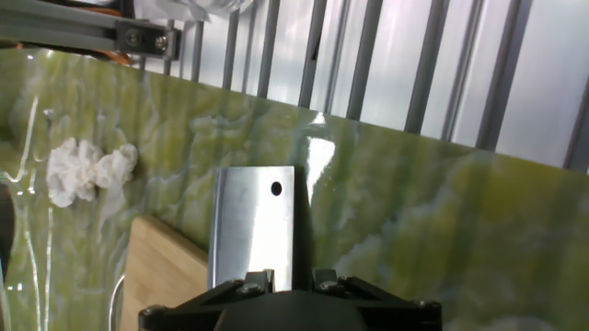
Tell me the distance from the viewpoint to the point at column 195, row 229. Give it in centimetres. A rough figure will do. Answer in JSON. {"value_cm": 36}
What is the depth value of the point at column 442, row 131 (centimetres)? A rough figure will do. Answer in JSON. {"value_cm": 23}
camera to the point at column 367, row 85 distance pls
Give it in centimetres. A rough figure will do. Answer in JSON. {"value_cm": 25}
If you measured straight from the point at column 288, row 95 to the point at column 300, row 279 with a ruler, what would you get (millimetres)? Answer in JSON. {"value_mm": 130}
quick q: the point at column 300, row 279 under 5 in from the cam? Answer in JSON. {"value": false}
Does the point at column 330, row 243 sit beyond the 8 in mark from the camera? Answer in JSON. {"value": true}
